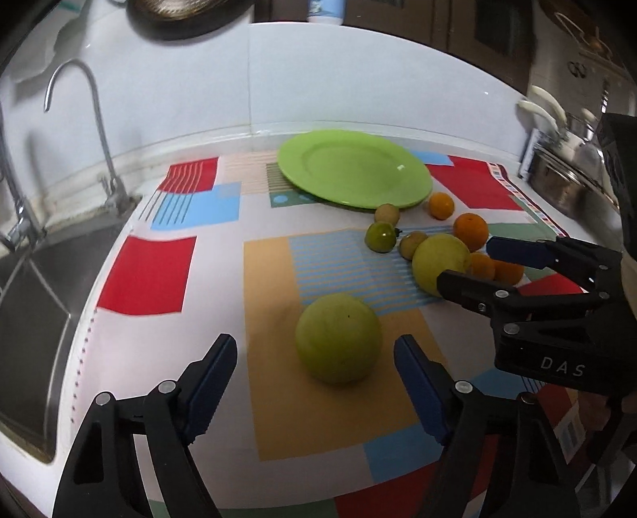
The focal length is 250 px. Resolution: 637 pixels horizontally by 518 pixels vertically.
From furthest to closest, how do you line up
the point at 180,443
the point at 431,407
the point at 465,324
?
the point at 465,324 → the point at 431,407 → the point at 180,443

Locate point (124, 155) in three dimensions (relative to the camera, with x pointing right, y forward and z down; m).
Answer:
(-0.354, 0.322, -0.196)

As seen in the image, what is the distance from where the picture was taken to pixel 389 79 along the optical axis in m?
0.352

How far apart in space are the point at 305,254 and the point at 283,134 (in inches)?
10.58

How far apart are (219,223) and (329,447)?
0.752 ft

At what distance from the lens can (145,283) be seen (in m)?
0.177

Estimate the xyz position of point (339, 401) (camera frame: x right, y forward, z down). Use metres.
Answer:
(0.012, 0.125, 0.081)

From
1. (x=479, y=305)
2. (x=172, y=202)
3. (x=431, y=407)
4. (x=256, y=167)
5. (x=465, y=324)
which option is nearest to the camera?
(x=431, y=407)

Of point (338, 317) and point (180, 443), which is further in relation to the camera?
point (338, 317)

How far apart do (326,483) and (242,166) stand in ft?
1.295

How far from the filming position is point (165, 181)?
306 mm

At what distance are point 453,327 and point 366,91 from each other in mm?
405

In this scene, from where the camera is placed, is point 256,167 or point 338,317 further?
point 256,167

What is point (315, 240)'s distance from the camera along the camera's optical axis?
0.763ft

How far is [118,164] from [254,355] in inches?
17.46

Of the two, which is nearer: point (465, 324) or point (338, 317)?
point (338, 317)

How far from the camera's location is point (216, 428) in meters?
0.106

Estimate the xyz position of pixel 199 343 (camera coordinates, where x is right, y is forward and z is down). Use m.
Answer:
(-0.081, 0.146, 0.056)

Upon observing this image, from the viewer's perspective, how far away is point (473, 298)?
4.34 inches

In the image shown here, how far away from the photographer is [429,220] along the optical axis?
0.276 meters

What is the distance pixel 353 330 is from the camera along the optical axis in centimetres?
11.5

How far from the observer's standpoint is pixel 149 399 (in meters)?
0.057

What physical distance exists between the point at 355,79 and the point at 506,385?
18.33 inches
